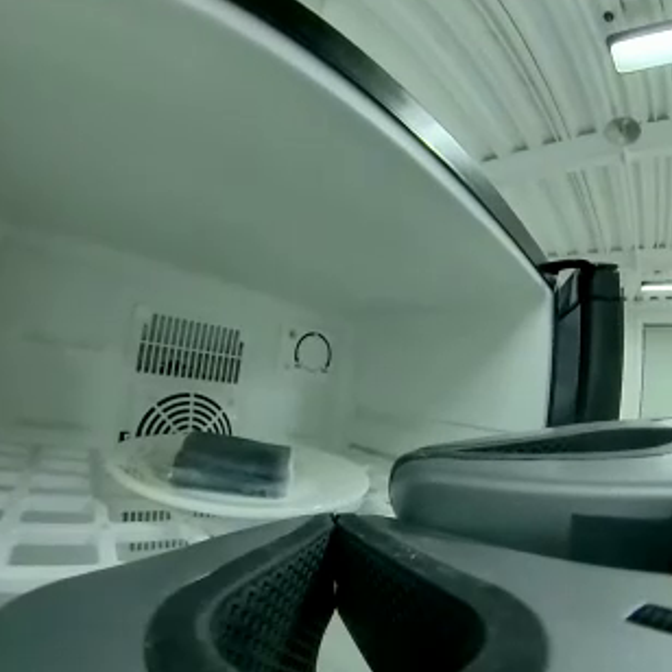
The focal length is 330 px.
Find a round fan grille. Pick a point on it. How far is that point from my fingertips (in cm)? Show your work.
Where the fingertips would meet: pixel (357, 513), depth ≈ 11.0 cm
Round fan grille: pixel (184, 413), depth ≈ 26.1 cm
Forward = object depth - fingertip depth = 26.1 - 11.0 = 15.1 cm
Right of the fingertips ≈ -13.4 cm
Down from the fingertips ≈ -1.1 cm
Distance = sqrt(forward^2 + right^2 + down^2) = sqrt(15.1^2 + (-13.4)^2 + (-1.1)^2) = 20.2 cm
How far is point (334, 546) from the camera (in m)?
0.10
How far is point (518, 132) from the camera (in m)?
2.55
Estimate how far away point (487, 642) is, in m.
0.04
